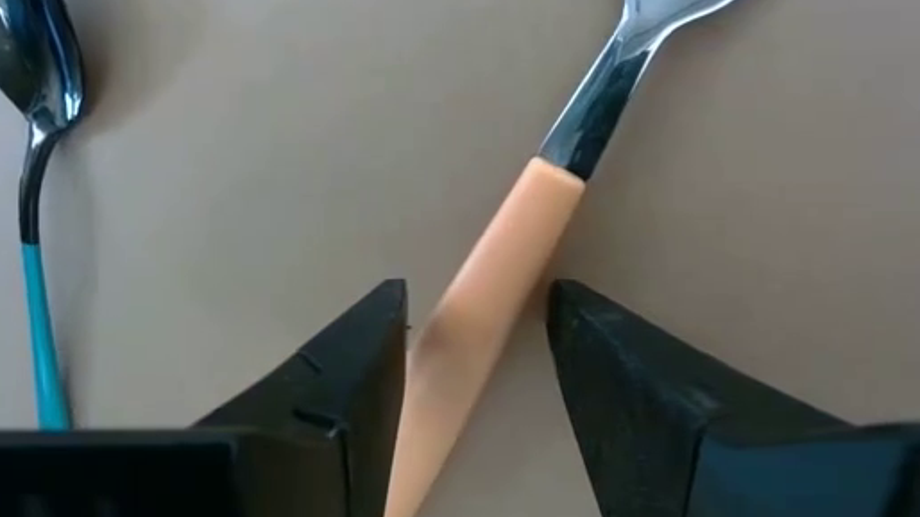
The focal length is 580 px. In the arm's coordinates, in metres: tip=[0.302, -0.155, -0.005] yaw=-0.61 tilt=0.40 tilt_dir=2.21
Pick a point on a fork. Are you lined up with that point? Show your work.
Fork: pixel (487, 278)
Spot straight below the gripper: (497, 313)
Offset right in the image ~ -0.001 m
Offset up in the image ~ 0.008 m
Image right, in the arm's axes = (cos(yaw), sin(yaw)) = (cos(-0.61), sin(-0.61)) = (0.820, -0.573)
Image up, in the arm's axes = (-sin(yaw), cos(yaw)) = (0.573, 0.820)
Move = offset right * image right + offset up * image up = -0.001 * (0.820, -0.573) + 0.008 * (0.573, 0.820) = (0.004, 0.007) m
Goal = tip + move = (0.302, -0.155) + (0.004, 0.007) = (0.306, -0.148) m
Distance to move = sqrt(0.004**2 + 0.007**2) = 0.008 m
Lined up (within 0.02 m)? 0.008 < 0.02, so yes
